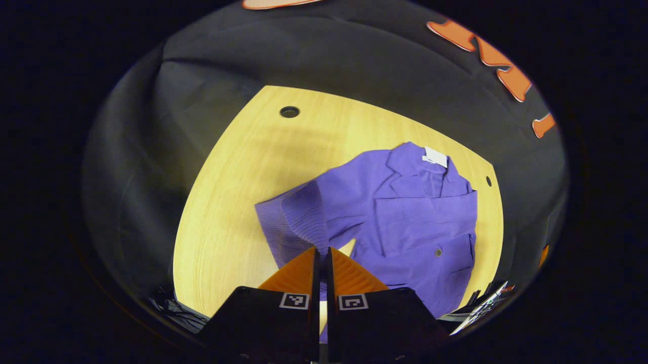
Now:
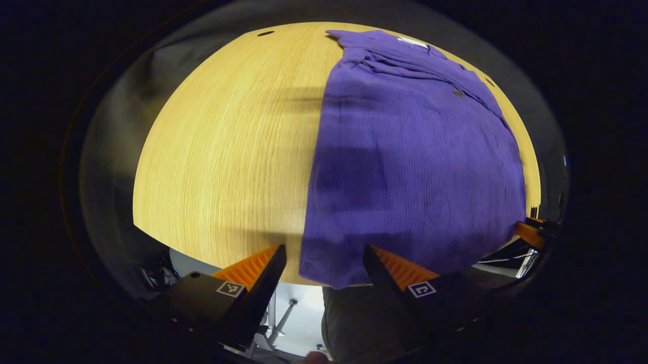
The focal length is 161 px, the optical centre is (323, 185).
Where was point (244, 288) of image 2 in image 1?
on the gripper
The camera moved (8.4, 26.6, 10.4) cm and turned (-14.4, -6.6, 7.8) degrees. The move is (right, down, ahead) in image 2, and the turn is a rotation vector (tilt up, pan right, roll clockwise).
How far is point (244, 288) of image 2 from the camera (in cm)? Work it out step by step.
In image 1: it moves with the camera, so can't triangulate
Depth by eye ~ 6.6 cm
